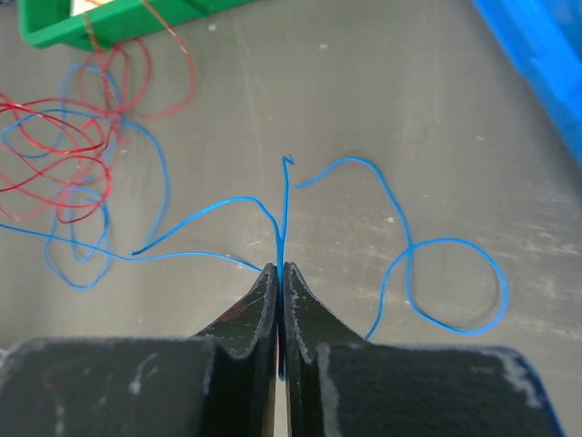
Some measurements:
**Depth estimate for the surface at 157,112, please. Measure in inches. Leave out the unit.**
14

**I'd like the distance from the camera to the surface at 123,178. Measure in inches. Leave out the unit.**
15

**From the camera, how far is the surface at 52,197, in inches? Leave out the unit.**
17

**Which one is farther, camera-wise: the surface at 193,223 or the surface at 406,145?**
surface at 193,223

**What depth would a depth sensor at the camera report for the surface at 275,199, in inches? Leave out the unit.**
12

